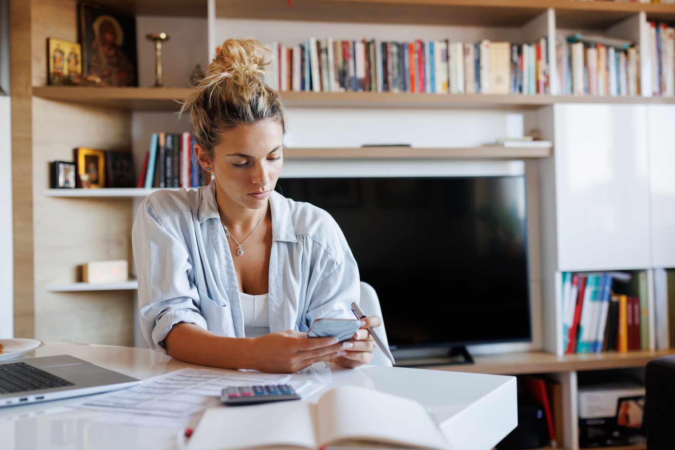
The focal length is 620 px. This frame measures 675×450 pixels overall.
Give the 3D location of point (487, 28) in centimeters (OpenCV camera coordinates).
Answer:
(70, -91, 289)

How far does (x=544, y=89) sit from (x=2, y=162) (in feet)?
7.19

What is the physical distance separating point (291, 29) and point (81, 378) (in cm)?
210

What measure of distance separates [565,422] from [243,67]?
2.05 meters

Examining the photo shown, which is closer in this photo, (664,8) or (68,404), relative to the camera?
(68,404)

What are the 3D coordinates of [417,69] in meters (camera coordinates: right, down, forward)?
(0.34, -0.66, 2.64)

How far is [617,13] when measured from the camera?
2.69 m

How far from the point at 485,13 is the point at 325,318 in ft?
7.02

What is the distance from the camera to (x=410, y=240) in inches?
105

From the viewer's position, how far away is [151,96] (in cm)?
244

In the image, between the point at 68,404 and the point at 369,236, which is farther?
the point at 369,236

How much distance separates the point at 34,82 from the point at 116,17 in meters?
0.48

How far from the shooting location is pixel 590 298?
8.85 feet

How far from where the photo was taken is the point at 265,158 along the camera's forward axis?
139 centimetres

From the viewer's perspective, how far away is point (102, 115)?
2.62 m

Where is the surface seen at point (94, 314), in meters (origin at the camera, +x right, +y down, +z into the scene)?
(-0.99, 0.37, 2.58)

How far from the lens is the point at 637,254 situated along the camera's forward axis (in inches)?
105

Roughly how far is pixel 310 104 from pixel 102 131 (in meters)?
0.87

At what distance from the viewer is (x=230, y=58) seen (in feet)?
5.03

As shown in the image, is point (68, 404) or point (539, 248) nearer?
point (68, 404)

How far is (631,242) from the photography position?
2655 mm
